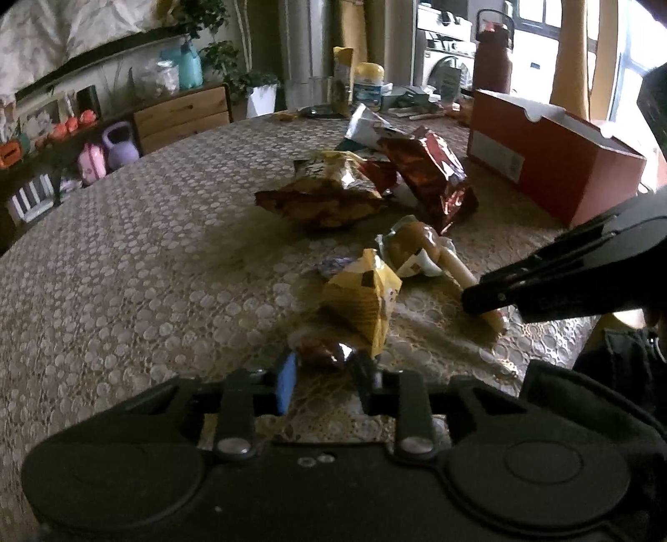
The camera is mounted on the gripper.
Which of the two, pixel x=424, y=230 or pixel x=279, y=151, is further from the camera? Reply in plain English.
I'd go with pixel x=279, y=151.
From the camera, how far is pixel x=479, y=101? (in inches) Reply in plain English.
Roughly 13.5 inches from the viewpoint.
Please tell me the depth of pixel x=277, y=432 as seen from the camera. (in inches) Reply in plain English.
Depth: 5.7 inches.
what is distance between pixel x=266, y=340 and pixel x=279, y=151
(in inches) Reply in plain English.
Just about 12.9 inches.
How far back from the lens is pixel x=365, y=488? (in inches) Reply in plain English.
1.9 inches from the camera.
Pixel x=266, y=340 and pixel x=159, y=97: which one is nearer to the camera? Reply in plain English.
Pixel x=266, y=340, it seems.
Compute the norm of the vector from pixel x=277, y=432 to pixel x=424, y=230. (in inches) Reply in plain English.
My estimate is 6.5 inches.
